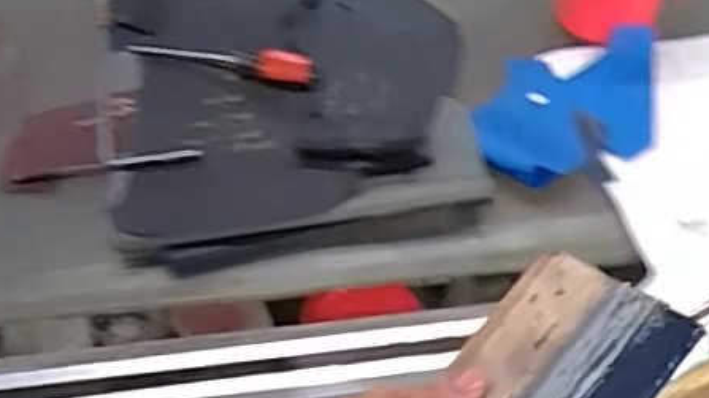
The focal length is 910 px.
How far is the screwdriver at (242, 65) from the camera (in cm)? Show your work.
Edge pixels: (127, 44), (312, 84)
True span across the line of sight ≈ 23.0 cm
Span in the image = √((312 − 127)² + (84 − 44)²) = 189 px
Distance = focal length × true span ÷ span in the image = 910 × 23.0 ÷ 189 = 110.7 cm
